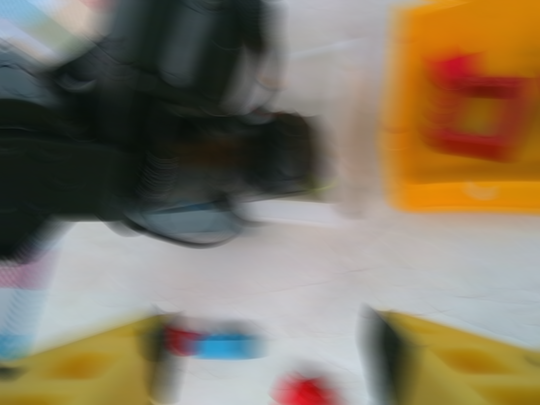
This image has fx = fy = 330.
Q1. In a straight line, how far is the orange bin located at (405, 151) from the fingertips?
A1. approx. 24.1 cm

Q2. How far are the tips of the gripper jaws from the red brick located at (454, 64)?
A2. approx. 32.0 cm

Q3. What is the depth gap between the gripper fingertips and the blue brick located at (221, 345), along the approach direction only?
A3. approx. 17.8 cm

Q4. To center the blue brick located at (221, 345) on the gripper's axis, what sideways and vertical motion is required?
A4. 4.9 cm left, 21.4 cm down

